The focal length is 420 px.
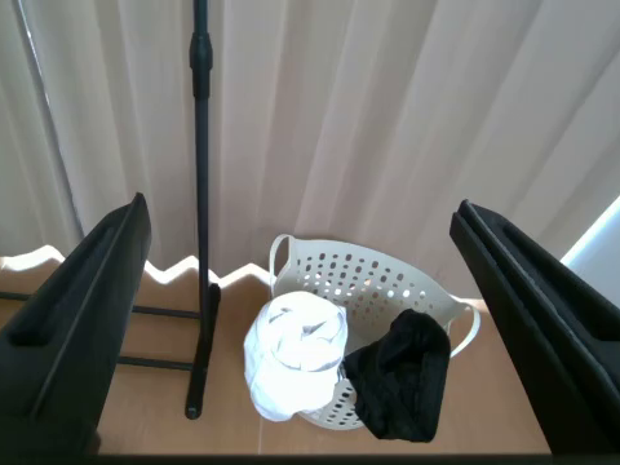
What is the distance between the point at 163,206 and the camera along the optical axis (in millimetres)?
1133

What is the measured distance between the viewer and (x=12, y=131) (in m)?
0.987

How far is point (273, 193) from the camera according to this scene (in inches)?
44.81

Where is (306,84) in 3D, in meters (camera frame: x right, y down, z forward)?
(-0.008, -0.318, 0.913)

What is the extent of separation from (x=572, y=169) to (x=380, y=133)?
0.488 meters

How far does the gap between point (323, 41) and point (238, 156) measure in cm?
32.6

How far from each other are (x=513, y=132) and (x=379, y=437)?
2.375 ft

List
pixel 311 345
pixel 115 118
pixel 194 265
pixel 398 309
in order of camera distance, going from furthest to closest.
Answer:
pixel 194 265, pixel 398 309, pixel 115 118, pixel 311 345

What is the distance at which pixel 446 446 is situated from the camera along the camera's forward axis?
1094 millimetres

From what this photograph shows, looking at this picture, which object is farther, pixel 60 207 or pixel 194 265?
pixel 194 265

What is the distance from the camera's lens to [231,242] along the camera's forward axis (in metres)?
1.232

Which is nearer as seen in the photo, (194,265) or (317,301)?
(317,301)

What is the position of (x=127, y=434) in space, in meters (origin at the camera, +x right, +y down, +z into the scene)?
(-0.434, 0.481, 0.965)

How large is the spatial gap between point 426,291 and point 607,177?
1.719 ft

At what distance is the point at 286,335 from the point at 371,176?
1.524 ft

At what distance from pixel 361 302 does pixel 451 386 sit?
0.346 m

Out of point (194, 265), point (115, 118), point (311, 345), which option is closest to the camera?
point (311, 345)

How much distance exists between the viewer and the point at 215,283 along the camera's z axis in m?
1.317

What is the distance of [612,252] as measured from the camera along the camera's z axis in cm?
114.5

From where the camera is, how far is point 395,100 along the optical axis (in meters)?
0.936

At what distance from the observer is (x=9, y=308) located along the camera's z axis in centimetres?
113.8

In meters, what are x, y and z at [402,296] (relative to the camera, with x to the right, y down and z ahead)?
(0.237, 0.166, 1.121)
